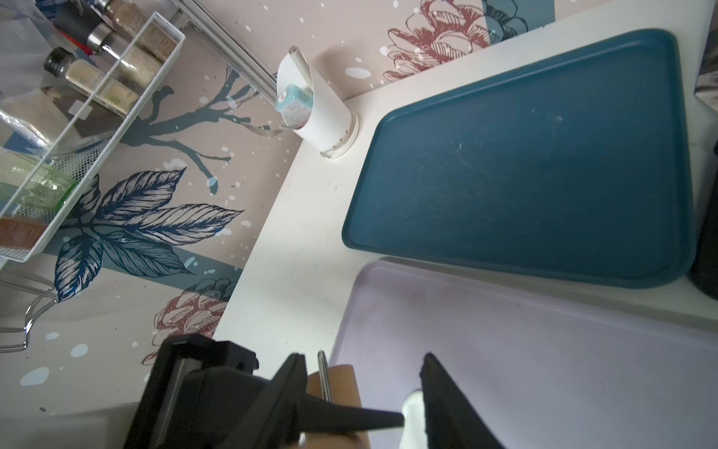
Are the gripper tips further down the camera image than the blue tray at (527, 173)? yes
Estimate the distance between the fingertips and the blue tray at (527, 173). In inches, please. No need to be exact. 12 inches
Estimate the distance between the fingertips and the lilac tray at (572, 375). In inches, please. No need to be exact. 8 inches
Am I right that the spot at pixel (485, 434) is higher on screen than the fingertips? no
